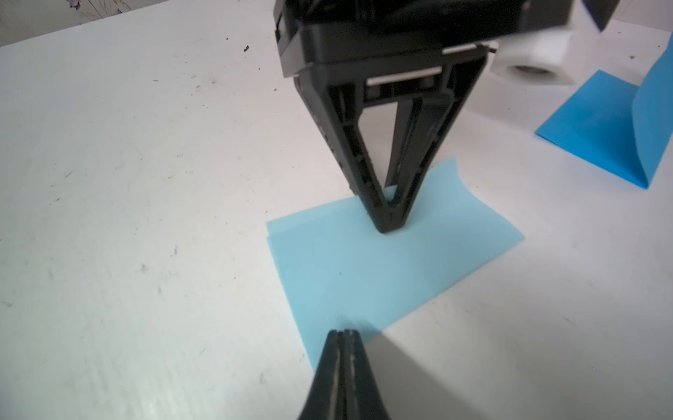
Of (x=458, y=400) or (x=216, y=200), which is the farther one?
(x=216, y=200)

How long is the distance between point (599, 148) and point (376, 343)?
193 mm

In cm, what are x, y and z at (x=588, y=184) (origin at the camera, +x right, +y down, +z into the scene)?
(15.2, -1.4, 14.4)

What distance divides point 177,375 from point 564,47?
0.206 metres

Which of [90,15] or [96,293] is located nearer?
[96,293]

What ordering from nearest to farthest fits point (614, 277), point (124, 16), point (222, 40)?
point (614, 277), point (222, 40), point (124, 16)

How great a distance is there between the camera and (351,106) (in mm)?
80

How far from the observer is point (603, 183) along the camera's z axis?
0.143m

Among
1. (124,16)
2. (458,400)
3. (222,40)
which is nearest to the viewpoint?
(458,400)

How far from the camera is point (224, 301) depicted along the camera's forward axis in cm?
11.4

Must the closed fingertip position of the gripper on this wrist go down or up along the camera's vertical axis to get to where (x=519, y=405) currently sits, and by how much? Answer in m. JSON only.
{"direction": "down", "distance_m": 0.019}

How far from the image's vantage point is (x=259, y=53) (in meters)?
0.263

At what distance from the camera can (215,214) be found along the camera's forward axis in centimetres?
14.2

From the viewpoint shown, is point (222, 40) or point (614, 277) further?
point (222, 40)

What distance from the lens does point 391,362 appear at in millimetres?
98

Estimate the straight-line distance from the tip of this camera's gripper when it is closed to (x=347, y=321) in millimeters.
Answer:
12

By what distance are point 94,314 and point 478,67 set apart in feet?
0.644

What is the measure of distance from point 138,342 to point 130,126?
0.172 metres

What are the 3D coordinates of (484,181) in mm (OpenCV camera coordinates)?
(91, -16, 148)

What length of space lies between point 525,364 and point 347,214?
10.0 centimetres

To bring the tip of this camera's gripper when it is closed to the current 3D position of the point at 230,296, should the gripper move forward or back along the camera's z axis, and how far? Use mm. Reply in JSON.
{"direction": "forward", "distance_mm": 20}

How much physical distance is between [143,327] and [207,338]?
3.2cm

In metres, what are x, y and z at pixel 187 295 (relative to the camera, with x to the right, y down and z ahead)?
(-0.075, 0.040, 0.116)

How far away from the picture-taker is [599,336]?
0.100 metres

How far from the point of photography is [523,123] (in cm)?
17.8

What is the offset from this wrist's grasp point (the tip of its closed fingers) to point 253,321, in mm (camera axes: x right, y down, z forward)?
(-40, -2, 13)

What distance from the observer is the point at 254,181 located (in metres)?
0.156
